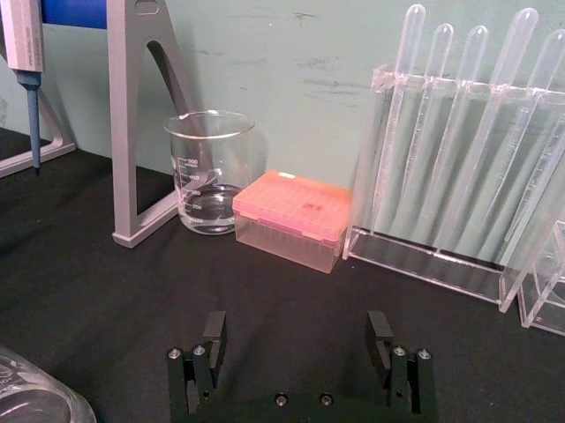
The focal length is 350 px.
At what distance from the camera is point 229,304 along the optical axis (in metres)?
0.303

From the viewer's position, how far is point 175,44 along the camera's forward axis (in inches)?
13.76

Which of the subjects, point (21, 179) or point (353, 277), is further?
point (21, 179)

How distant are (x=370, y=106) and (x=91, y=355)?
30.6 centimetres

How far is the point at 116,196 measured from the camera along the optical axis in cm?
35.1

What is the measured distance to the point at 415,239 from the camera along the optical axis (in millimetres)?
387

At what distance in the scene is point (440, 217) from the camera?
0.364 meters

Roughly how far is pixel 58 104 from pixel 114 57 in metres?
0.329

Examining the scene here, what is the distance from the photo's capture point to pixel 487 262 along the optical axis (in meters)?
0.362

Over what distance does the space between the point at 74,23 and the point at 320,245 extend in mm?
311

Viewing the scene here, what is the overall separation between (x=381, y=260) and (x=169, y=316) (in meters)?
0.213

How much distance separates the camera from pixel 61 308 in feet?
0.954

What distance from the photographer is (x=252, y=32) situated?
362 millimetres

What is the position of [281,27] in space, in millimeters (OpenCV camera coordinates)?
(1, -185, 347)

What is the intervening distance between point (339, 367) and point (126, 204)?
25.1 centimetres

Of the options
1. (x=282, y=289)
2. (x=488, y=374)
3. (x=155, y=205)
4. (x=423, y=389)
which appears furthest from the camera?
(x=155, y=205)

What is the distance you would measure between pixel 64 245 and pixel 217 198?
168 mm

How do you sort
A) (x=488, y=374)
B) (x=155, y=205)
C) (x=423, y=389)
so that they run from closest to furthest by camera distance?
(x=423, y=389)
(x=488, y=374)
(x=155, y=205)

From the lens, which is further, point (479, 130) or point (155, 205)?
point (155, 205)

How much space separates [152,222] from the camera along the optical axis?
1.263ft

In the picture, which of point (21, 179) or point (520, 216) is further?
point (21, 179)

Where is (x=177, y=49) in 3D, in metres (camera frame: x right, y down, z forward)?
(-0.105, -0.167, 0.356)

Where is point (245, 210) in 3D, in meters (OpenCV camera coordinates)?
(-0.035, -0.002, 0.354)
